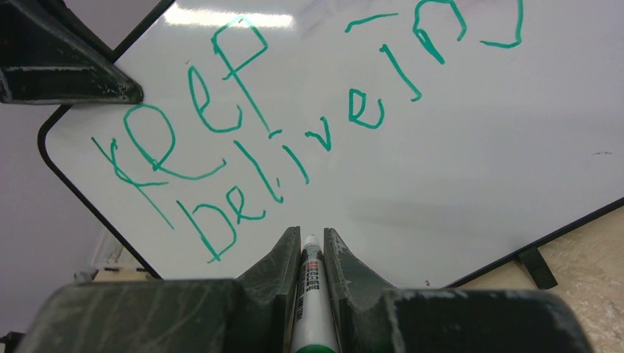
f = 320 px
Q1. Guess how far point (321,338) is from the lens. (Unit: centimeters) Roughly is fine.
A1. Roughly 7 centimeters from the viewpoint.

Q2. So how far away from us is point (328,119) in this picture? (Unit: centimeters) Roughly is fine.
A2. Its depth is about 22 centimeters.

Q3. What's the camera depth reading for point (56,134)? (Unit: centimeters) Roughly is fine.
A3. 25 centimeters.

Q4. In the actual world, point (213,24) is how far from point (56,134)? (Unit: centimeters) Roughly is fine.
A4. Just about 16 centimeters.

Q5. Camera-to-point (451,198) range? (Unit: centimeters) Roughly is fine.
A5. The camera is 22 centimeters from point (451,198).

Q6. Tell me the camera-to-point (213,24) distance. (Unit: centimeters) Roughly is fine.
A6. The depth is 20 centimeters.

